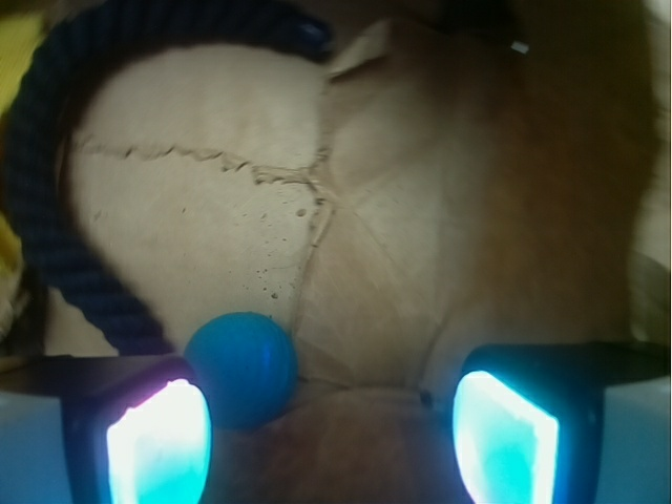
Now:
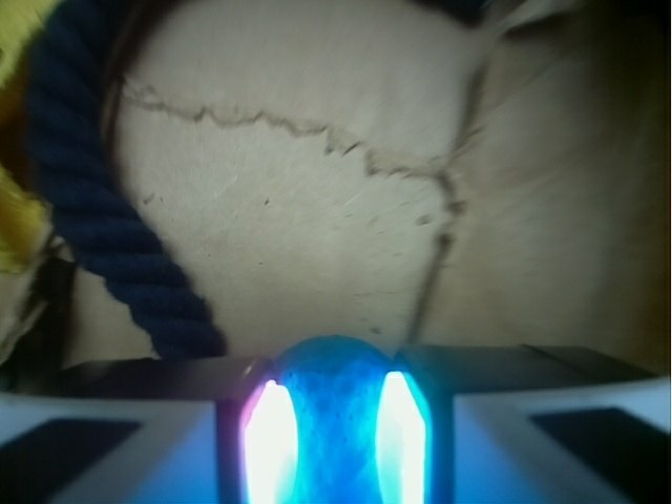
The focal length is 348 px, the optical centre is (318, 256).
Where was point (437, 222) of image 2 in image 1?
[309, 214]
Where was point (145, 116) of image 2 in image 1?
[88, 157]
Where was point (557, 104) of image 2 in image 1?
[387, 119]
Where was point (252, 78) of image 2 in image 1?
[164, 120]
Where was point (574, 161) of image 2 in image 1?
[405, 160]
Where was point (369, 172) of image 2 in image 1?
[256, 182]
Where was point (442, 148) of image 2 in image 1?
[307, 160]
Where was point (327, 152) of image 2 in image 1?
[223, 171]
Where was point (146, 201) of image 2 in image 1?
[96, 216]
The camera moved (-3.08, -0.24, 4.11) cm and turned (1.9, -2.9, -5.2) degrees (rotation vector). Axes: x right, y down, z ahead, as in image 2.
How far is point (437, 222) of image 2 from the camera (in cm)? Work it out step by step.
Same point in image 1: (309, 214)
Lens distortion: small
Corrected for the turn = (309, 214) rotated by (-1.9, 2.9, 5.2) degrees = (330, 226)
Parallax in x = 330 − 437 = -107 px
Pixels from centre = 330 − 318 = 12 px
Depth = (focal length × move right − pixels from centre × move ahead) / parallax = (348 × (-3.08) − 12 × 4.11) / (-107) = (-1071.84 − 49.32) / (-107) = -1121.16 / (-107) = 10.5 cm
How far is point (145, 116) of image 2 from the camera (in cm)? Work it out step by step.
Same point in image 1: (88, 157)
Lens distortion: too large to triangulate
Depth ≈ 9.9 cm
